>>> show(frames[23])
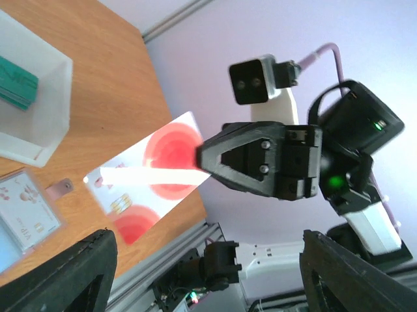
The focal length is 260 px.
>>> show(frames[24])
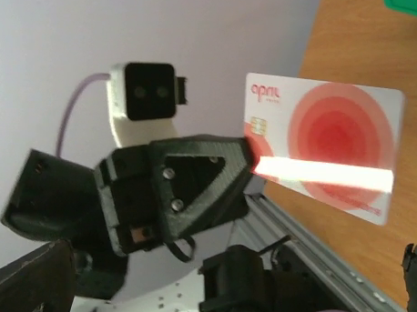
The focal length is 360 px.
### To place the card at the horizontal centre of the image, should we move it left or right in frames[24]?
Left

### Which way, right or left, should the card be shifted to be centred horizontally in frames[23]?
Right

